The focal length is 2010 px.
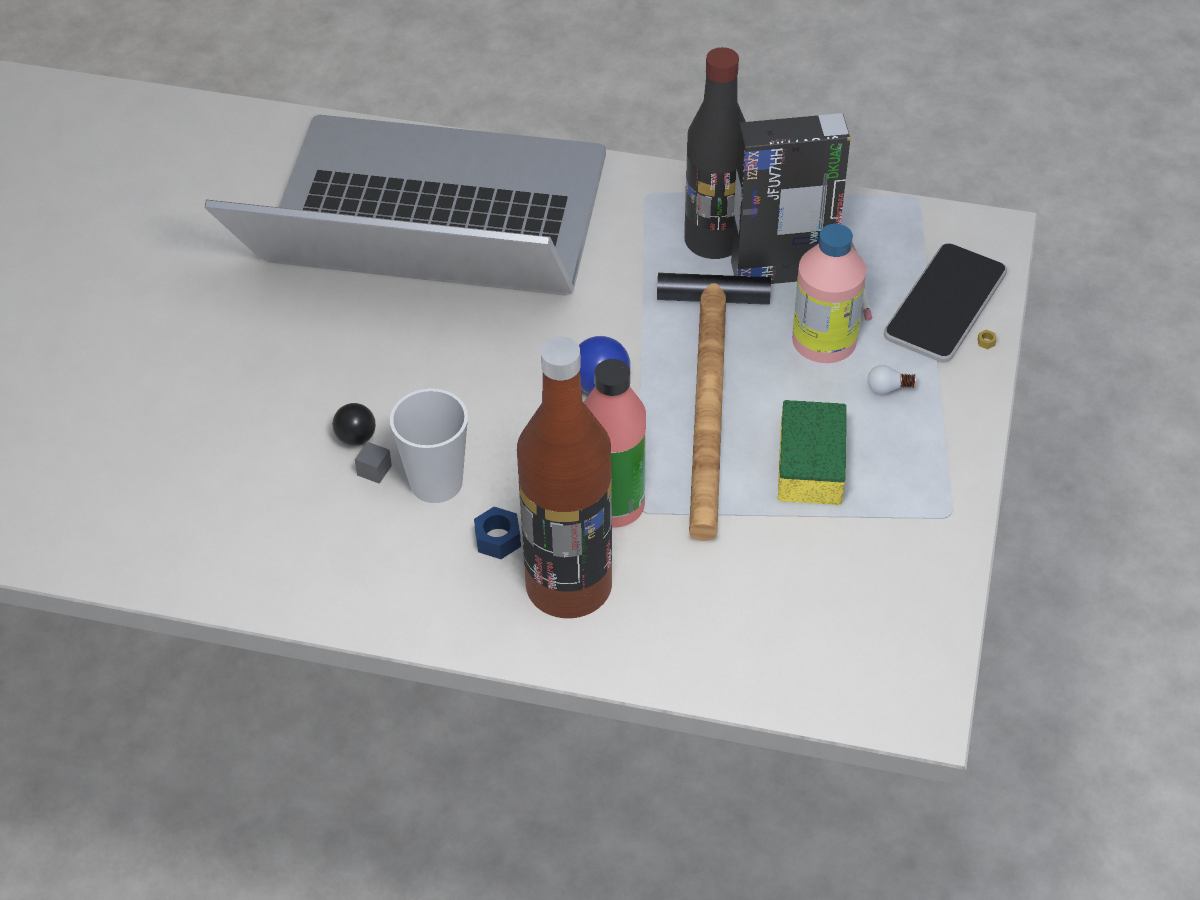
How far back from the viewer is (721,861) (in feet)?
7.496

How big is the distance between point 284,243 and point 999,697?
1051 millimetres

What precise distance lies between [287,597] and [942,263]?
2.384 ft

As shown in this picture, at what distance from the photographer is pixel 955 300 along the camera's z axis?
1.958 metres

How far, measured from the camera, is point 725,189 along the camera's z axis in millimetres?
1937

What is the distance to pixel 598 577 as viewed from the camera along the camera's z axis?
67.20 inches

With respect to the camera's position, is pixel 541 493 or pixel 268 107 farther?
pixel 268 107

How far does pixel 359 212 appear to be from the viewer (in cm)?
204.1

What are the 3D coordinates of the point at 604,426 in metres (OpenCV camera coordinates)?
(0.004, -0.020, 1.697)

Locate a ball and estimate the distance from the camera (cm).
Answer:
[353,424], 183.2 cm

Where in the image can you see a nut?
[497,522]

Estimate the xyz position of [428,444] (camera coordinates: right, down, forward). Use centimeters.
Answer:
(-15.6, -0.5, 182.6)

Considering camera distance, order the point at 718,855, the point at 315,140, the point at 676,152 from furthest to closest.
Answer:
the point at 676,152 > the point at 718,855 > the point at 315,140

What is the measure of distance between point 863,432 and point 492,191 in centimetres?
47.4

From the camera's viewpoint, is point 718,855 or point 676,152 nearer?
point 718,855

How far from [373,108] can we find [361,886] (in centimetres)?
132.5

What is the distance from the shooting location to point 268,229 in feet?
6.134

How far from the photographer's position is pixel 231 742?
94.11 inches

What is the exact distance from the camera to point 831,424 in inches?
71.58
